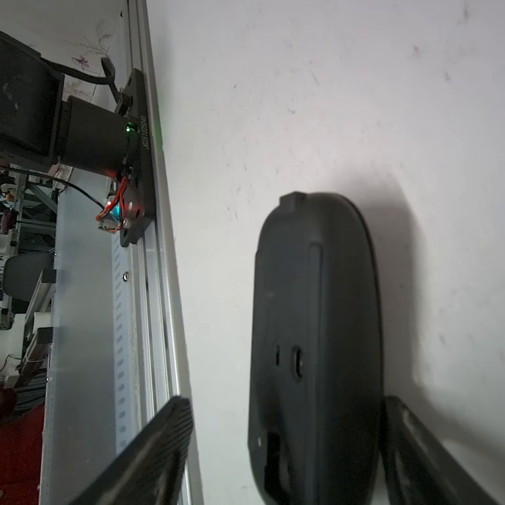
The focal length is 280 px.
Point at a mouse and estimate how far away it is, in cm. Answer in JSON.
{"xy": [314, 306], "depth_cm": 8.5}
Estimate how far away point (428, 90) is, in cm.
9.1
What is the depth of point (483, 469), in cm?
7.5
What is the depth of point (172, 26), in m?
0.269
